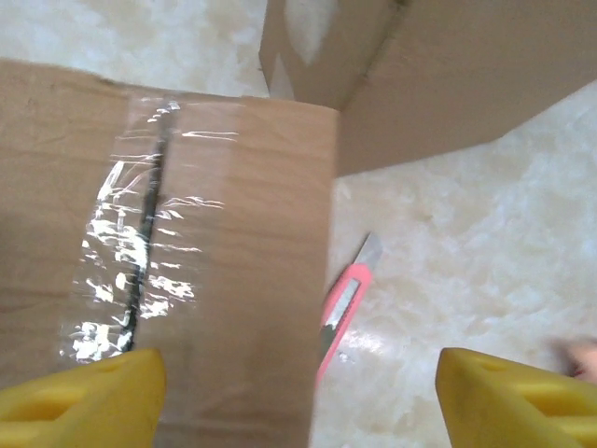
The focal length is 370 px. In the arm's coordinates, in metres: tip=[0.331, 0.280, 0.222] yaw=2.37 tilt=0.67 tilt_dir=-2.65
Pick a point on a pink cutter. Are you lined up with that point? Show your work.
Pink cutter: at (345, 298)
Spot straight below the gripper: (271, 344)
Error right in the picture ≈ 0.094 m
Error up in the picture ≈ 0.016 m
Picture right, in the arm's axes = (cos(yaw), sin(yaw)) = (cos(2.37), sin(2.37)) = (-0.717, 0.697)
Picture up, in the arm's axes = (-sin(yaw), cos(yaw)) = (-0.697, -0.717)
Move = error right · picture right + error up · picture up = 0.094 · (-0.717, 0.697) + 0.016 · (-0.697, -0.717) = (-0.079, 0.054) m
Target = tip + move = (0.331, 0.280) + (-0.079, 0.054) = (0.252, 0.334) m
Distance to move = √((-0.079)² + 0.054²) = 0.096 m
Lined up (within 0.02 m)? 0.096 ≥ 0.02, so no
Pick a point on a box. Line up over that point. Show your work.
Box: at (425, 77)
Spot straight below the gripper: (271, 344)
Error right in the picture ≈ 0.081 m
Error up in the picture ≈ 0.129 m
Picture right, in the arm's axes = (cos(yaw), sin(yaw)) = (cos(2.37), sin(2.37)) = (-0.717, 0.697)
Picture up, in the arm's axes = (-sin(yaw), cos(yaw)) = (-0.697, -0.717)
Move = error right · picture right + error up · picture up = 0.081 · (-0.717, 0.697) + 0.129 · (-0.697, -0.717) = (-0.148, -0.036) m
Target = tip + move = (0.331, 0.280) + (-0.148, -0.036) = (0.183, 0.244) m
Distance to move = √((-0.148)² + (-0.036)²) = 0.152 m
Already lined up (within 0.02 m)? 0.152 ≥ 0.02, so no
